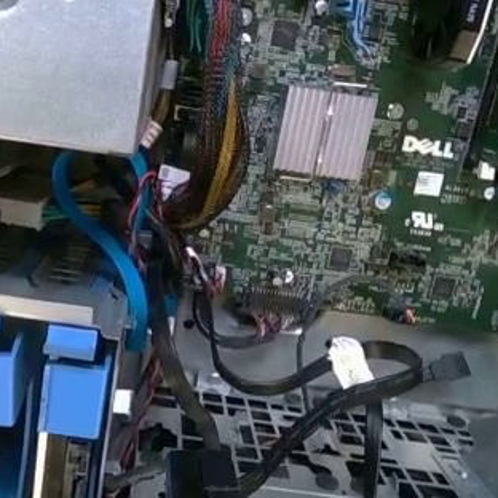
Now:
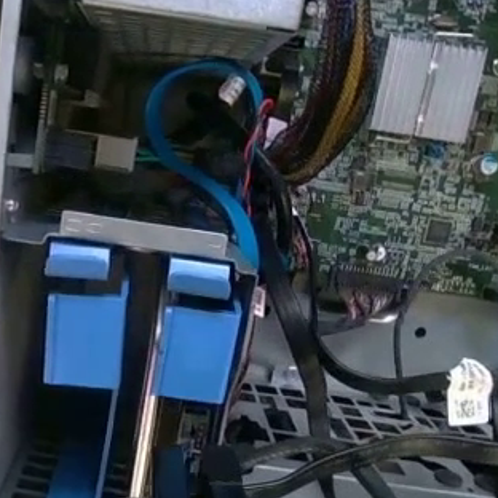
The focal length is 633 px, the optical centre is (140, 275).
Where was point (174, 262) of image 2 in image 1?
[52, 328]
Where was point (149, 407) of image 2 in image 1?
[42, 439]
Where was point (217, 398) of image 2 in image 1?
[93, 434]
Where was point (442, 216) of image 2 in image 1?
[344, 244]
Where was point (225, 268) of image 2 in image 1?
[94, 333]
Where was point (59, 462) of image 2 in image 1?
out of view
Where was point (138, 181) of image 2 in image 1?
[50, 232]
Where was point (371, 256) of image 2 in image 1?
[277, 280]
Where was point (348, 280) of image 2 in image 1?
[258, 300]
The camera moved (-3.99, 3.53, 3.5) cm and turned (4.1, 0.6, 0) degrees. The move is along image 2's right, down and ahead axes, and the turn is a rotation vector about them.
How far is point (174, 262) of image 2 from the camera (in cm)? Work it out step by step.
Match in image 1: (52, 328)
Lens distortion: small
With the camera's turn undone = (52, 328) rotated by (-4.1, -0.6, 0) degrees = (44, 374)
Parallax in x = 44 - 174 = -130 px
Pixels from centre = 44 - 140 = -96 px
Depth = (focal length * move right - pixels from centre * move ahead) / parallax = (633 * (-3.99) - (-96) * 3.5) / (-130) = (-2525.67 - (-336)) / (-130) = -2189.67 / (-130) = 16.8 cm
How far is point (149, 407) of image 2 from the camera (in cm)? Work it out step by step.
Match in image 1: (42, 439)
Lens distortion: small
With the camera's turn undone = (42, 439) rotated by (-4.1, -0.6, 0) degrees = (33, 489)
Parallax in x = 33 - 149 = -116 px
Pixels from centre = 33 - 140 = -107 px
Depth = (focal length * move right - pixels from centre * move ahead) / parallax = (633 * (-3.99) - (-107) * 3.5) / (-116) = (-2525.67 - (-374.5)) / (-116) = -2151.17 / (-116) = 18.5 cm
